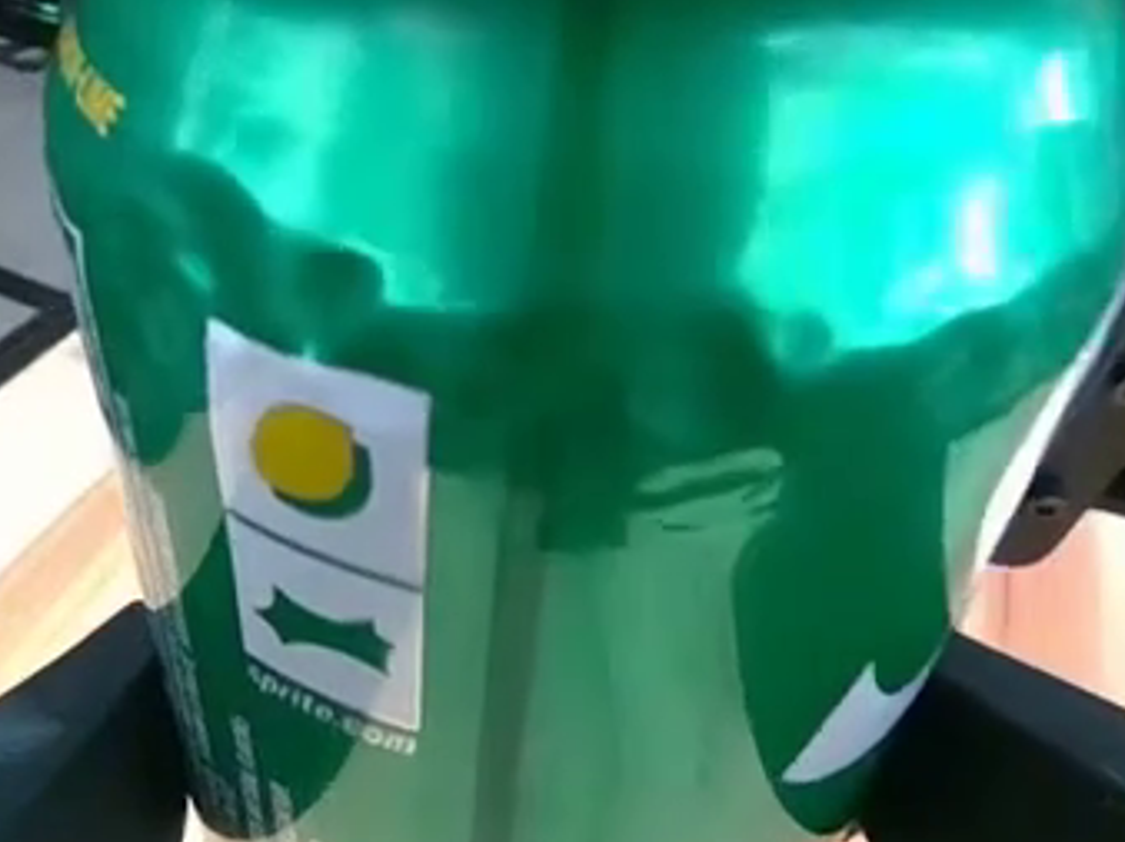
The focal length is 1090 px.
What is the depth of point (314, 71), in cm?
5.2
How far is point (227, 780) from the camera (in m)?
0.081
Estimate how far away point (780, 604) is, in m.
0.062
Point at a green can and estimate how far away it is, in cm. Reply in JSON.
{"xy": [600, 201], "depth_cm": 5.1}
